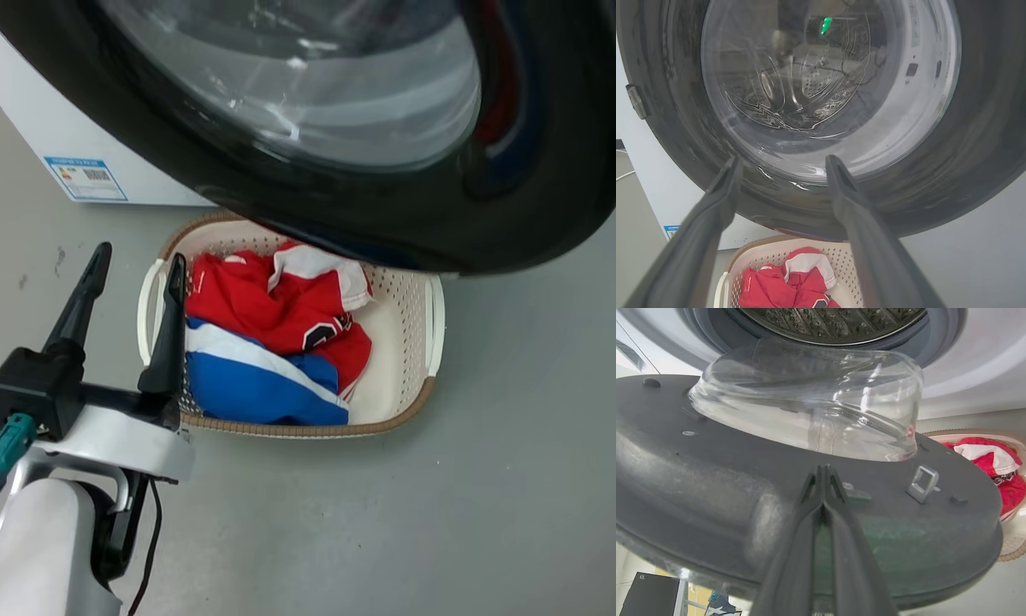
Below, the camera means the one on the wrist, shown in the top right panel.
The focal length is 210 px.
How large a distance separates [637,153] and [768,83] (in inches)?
10.04

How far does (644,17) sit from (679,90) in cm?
9.1

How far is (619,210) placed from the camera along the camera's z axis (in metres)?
0.591

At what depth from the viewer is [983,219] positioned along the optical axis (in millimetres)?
789

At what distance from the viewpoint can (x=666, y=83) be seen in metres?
0.251

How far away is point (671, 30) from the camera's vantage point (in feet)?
0.736

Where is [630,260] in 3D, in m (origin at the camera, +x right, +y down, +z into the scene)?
(-0.501, 0.283, 0.482)

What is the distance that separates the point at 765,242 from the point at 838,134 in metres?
0.268

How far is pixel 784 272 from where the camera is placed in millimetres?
450

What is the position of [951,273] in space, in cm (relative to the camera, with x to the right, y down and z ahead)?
(35.2, 32.4, 60.4)

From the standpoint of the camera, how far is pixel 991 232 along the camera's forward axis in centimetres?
73.8

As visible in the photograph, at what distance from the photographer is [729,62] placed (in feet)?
0.963

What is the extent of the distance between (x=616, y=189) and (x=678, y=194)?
0.536m

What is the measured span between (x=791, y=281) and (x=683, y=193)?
0.292 m

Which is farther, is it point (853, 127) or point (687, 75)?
point (853, 127)

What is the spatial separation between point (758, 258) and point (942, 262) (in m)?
0.520

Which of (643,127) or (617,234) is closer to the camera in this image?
(643,127)

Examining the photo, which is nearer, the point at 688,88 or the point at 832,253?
the point at 688,88

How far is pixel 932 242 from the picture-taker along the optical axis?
677mm

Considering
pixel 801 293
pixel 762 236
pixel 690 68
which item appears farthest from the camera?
pixel 762 236

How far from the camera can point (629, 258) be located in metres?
0.483

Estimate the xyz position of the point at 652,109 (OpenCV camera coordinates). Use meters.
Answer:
(-0.232, -0.062, 0.256)

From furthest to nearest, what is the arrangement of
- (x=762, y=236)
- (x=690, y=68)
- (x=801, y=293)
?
1. (x=762, y=236)
2. (x=801, y=293)
3. (x=690, y=68)
